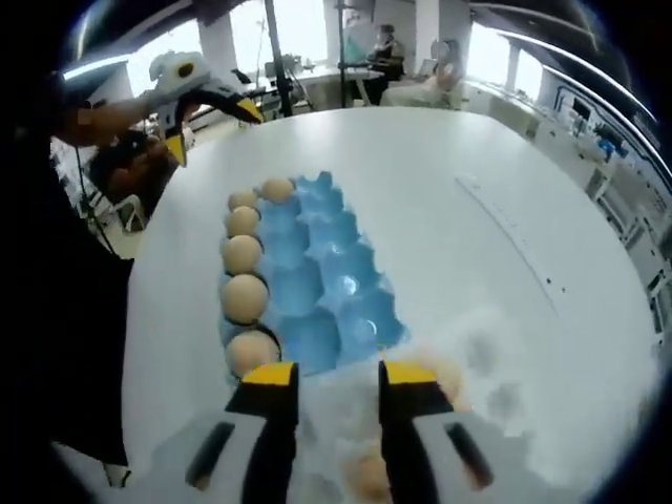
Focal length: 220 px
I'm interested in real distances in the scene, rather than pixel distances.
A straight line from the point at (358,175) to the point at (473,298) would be 265 mm long.
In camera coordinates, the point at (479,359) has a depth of 167 mm.
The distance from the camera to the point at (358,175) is 360 mm.
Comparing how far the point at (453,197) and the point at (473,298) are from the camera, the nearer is the point at (473,298).
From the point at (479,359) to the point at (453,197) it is 261 mm.
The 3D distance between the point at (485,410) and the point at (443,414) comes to 148 mm.
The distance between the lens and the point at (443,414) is 61 mm.
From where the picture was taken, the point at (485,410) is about 134 mm away.
